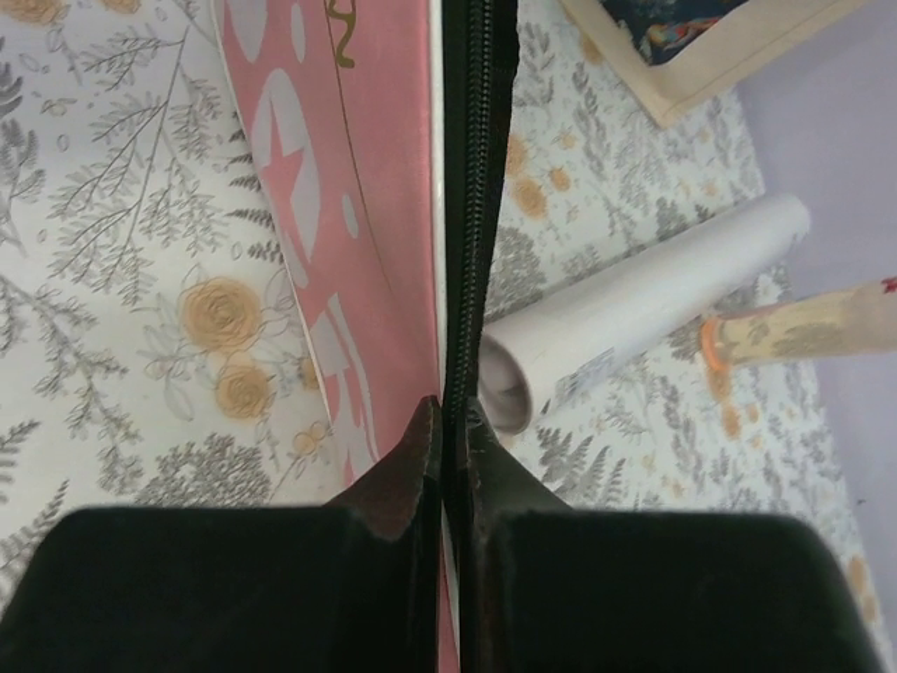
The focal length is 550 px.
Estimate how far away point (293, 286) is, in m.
0.29
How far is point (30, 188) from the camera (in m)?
0.25
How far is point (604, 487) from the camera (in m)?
0.41
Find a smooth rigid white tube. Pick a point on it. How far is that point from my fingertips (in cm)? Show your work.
Where the fingertips would meet: pixel (447, 414), depth: about 14.9 cm
Smooth rigid white tube: pixel (550, 351), depth: about 31.2 cm
Forward = object depth - fingertip depth = 31.2 - 14.9 = 16.3 cm
Right of the fingertips: about 5.6 cm
Down from the fingertips: about -1.4 cm
Straight-line distance = sqrt(forward^2 + right^2 + down^2) = sqrt(16.3^2 + 5.6^2 + (-1.4)^2) = 17.3 cm
